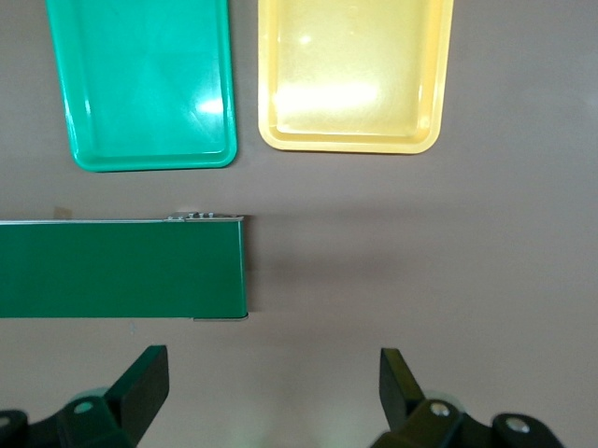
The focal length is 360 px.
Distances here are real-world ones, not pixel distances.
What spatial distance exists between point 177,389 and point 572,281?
2.327 ft

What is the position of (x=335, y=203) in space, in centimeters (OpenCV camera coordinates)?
(5.5, -3.4, 57.6)

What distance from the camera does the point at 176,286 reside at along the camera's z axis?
536 mm

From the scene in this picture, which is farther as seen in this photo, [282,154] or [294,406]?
[294,406]

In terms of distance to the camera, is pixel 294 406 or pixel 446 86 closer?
pixel 446 86

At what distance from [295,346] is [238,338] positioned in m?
0.100

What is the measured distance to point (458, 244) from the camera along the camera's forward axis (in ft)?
1.927

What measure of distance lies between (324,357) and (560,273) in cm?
42.0

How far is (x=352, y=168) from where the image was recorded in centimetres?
56.4

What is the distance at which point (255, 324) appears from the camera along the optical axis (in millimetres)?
623

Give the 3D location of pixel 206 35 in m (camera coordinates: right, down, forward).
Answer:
(-0.140, -0.280, 0.526)

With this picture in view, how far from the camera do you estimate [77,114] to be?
1.777 ft

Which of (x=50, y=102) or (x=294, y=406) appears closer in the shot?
(x=50, y=102)

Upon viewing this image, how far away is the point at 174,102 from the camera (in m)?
0.548

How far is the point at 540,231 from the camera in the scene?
58.0 cm

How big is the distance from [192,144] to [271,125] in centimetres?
12.7

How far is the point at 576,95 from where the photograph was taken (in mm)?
536

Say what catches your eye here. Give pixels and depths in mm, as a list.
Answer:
- long dark green belt (122, 267): 530 mm
- yellow tray (351, 75): 535 mm
